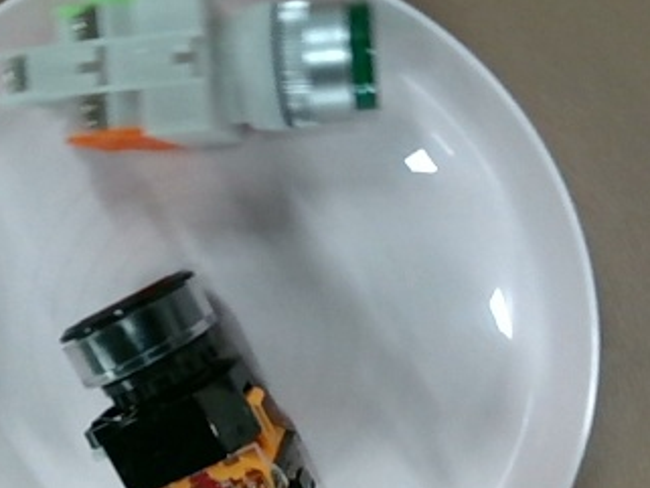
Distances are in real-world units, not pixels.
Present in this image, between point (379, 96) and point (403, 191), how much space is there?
2.3 centimetres

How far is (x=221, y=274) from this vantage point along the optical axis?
202mm

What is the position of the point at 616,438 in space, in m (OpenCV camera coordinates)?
(0.073, 0.049, 0.192)

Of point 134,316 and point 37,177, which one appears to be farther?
point 37,177

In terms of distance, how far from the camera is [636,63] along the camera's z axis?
0.187 metres

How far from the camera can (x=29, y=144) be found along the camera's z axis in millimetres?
201

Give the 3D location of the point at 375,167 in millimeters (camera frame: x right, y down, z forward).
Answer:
(12, -19, 193)

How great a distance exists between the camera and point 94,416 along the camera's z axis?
0.207 metres

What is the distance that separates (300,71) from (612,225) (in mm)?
84

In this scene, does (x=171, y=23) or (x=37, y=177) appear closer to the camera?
(x=171, y=23)

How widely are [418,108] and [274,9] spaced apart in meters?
0.042

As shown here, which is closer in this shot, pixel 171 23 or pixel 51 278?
pixel 171 23

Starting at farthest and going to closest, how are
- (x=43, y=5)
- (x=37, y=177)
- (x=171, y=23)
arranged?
(x=37, y=177) > (x=43, y=5) > (x=171, y=23)

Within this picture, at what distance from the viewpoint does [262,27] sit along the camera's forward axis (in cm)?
16.5

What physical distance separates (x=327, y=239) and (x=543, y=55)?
6.8 centimetres

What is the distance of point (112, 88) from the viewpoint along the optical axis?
164 millimetres

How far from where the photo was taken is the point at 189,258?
202 mm

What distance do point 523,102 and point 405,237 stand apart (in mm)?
43

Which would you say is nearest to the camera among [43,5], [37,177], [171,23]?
[171,23]

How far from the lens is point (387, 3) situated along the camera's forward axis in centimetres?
17.3

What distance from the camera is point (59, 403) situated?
208mm

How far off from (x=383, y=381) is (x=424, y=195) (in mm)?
48

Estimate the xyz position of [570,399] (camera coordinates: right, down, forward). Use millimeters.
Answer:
(57, 36, 180)
